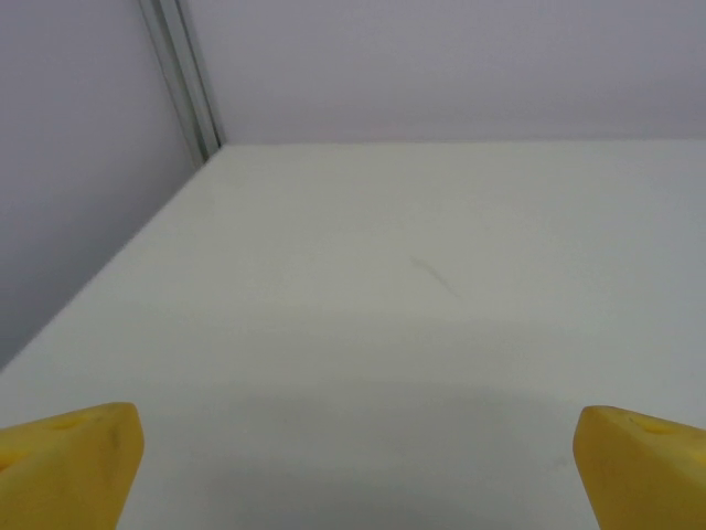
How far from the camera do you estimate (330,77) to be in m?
0.446

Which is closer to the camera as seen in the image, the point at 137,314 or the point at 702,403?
the point at 702,403

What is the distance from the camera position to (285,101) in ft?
1.543

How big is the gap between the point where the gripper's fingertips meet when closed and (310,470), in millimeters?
108

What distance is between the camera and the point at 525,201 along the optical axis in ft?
1.099

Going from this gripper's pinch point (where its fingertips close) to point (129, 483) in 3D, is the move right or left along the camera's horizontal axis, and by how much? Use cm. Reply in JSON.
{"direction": "left", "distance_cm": 4.9}

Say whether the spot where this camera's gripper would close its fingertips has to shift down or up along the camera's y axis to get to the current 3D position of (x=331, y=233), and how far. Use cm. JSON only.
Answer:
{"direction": "up", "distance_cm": 5.8}

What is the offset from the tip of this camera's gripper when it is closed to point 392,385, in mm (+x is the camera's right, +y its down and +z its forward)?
(19, 25, 122)

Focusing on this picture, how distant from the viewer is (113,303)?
0.290 meters

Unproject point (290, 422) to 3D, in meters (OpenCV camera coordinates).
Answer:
(-0.028, 0.074, 0.204)

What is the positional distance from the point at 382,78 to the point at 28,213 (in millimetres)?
336

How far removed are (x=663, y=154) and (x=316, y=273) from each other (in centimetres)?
32.2

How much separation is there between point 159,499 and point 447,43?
1.367 ft

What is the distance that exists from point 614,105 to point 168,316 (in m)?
0.437

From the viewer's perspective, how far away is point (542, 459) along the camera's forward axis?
0.583ft

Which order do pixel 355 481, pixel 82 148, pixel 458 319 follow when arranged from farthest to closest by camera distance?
pixel 82 148, pixel 458 319, pixel 355 481

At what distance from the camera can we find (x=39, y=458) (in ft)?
0.224

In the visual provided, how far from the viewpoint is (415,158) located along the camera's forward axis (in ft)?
1.360

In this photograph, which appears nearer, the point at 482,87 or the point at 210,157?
the point at 482,87

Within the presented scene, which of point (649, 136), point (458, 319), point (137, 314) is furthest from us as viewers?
point (649, 136)

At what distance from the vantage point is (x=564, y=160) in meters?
0.380

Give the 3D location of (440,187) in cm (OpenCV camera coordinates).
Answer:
(7.7, -6.6, 36.7)

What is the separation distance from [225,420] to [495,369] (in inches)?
5.33

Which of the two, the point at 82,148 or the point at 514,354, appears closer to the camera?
the point at 514,354

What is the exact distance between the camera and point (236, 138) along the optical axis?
50.7 cm

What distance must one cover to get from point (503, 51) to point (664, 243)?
231mm

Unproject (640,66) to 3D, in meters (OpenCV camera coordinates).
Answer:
(0.265, -0.180, 0.389)
